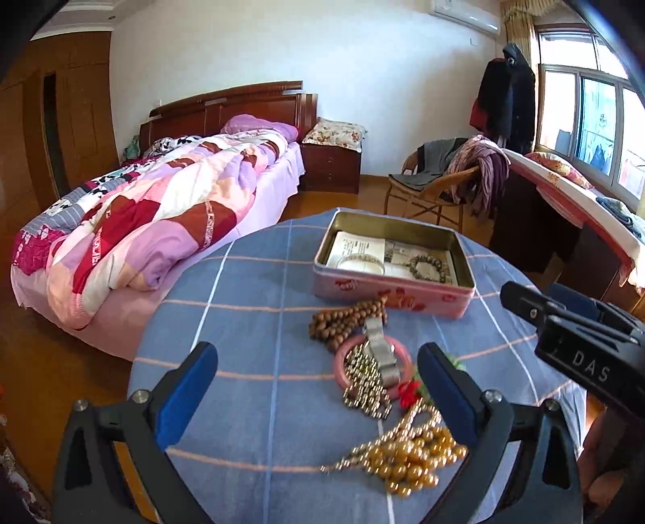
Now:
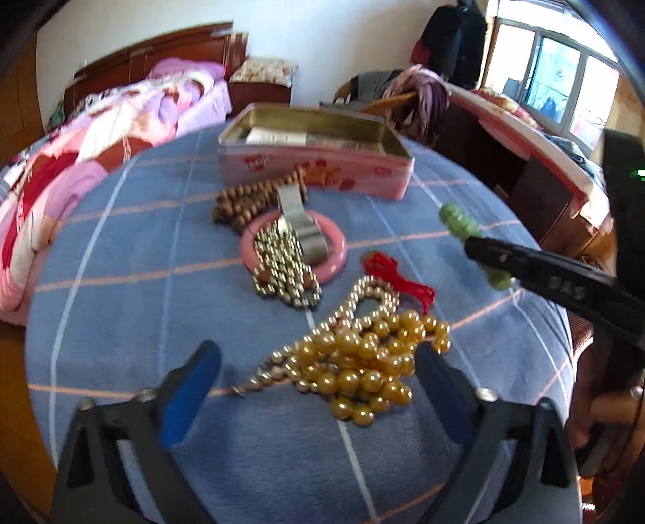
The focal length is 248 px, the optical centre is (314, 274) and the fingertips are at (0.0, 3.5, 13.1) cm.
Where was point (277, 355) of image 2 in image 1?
[355, 450]
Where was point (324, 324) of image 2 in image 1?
[390, 432]
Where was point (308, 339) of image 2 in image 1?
[378, 443]
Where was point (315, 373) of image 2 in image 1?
[378, 464]
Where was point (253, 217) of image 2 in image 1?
[344, 340]
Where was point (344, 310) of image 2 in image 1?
[405, 423]
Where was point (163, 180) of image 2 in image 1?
[259, 281]
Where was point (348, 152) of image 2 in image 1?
[422, 282]
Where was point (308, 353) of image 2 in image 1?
[377, 453]
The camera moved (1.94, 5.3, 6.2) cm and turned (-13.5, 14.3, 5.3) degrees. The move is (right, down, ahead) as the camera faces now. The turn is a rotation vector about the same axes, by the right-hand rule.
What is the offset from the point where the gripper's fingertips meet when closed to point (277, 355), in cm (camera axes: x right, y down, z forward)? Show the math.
Match in image 1: (355, 450)
Lens distortion: too large to triangulate
Depth ≈ 12.7 cm
Right of the camera ≈ -2.0 cm
Down from the camera ≈ 4.3 cm
Offset = (right, down, depth) - fingertips = (-2.0, 4.3, 12.7) - (0.0, 3.5, 13.1) = (-2.0, 0.8, -0.4) cm
Between the fingers? yes
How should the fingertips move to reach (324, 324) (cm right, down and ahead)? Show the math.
Match in image 1: (390, 432)
Lens distortion: too large to triangulate
Depth ≈ 13.7 cm
Right of the camera = (x - centre x) × depth / focal length = (324 - 314) × 13.7 / 248 = 0.6 cm
Down from the camera = (y - centre y) × depth / focal length = (324 - 274) × 13.7 / 248 = 2.8 cm
Offset = (right, down, depth) - fingertips = (0.6, 2.8, 13.7) - (0.0, 3.5, 13.1) = (0.6, -0.7, 0.6) cm
Between the fingers? maybe
